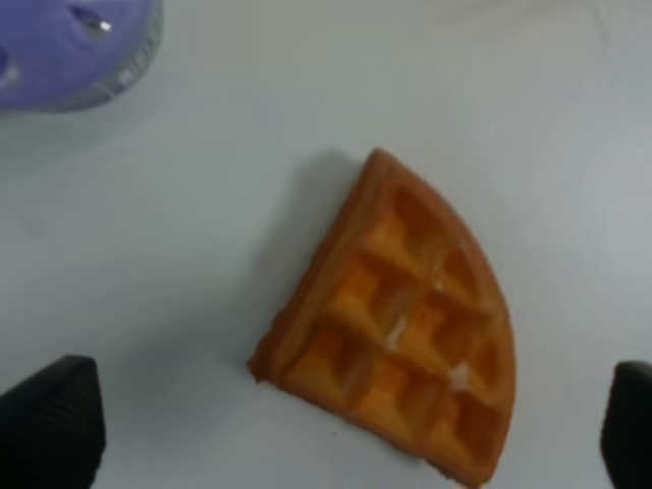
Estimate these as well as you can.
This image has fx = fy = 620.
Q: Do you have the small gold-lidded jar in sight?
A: no
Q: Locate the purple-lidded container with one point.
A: 72,51
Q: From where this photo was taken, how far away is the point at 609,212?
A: 21.1 centimetres
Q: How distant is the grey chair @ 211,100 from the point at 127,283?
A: I can't see the grey chair here.
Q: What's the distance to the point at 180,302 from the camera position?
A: 19.7 centimetres
